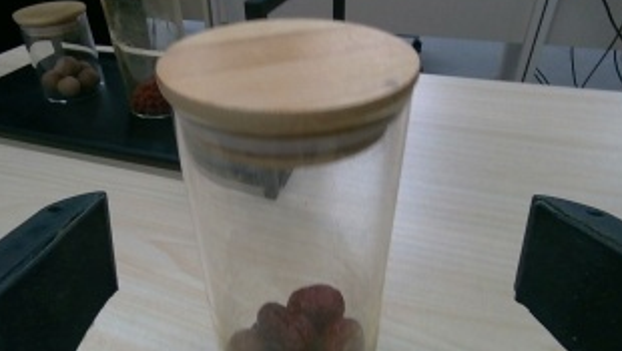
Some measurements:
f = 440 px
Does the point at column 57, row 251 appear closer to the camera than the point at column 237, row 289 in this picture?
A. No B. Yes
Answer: B.
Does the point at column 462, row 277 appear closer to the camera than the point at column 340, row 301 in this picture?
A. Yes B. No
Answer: B.
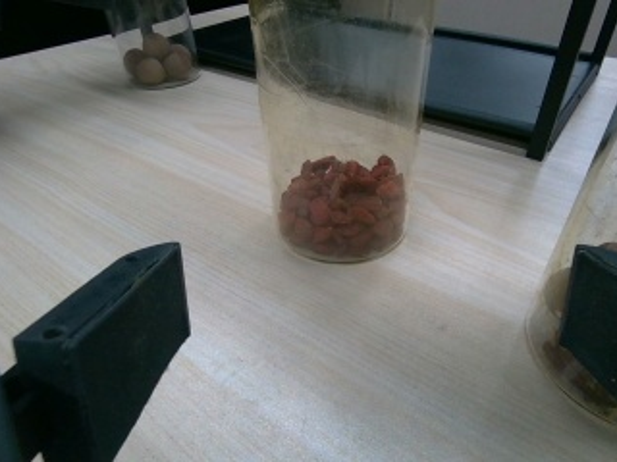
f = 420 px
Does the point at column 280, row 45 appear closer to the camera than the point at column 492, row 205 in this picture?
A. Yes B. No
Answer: A.
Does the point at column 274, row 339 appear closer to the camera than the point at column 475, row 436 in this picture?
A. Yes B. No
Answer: B.
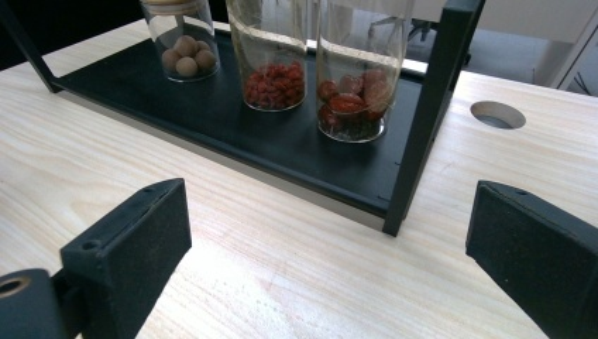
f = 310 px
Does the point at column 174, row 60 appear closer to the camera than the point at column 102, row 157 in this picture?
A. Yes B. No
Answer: B.
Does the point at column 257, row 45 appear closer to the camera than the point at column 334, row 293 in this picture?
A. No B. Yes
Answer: A.
